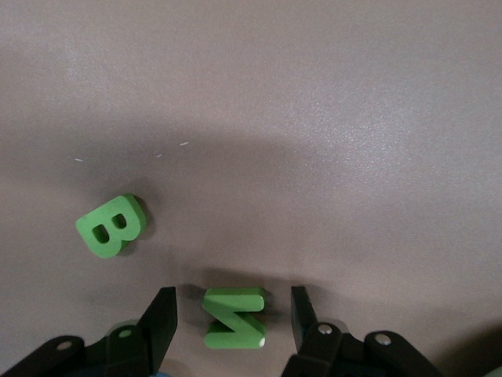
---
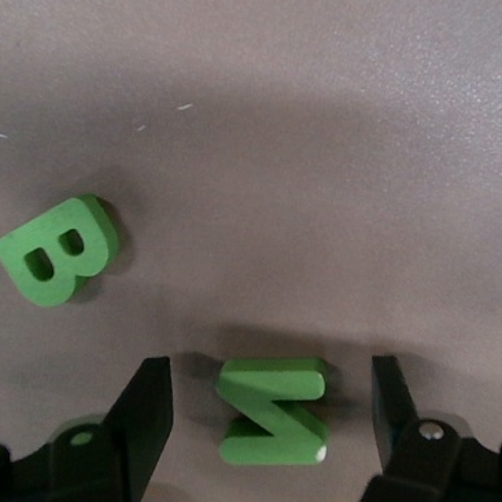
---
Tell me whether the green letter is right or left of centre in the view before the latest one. Left.
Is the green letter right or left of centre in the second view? Left.
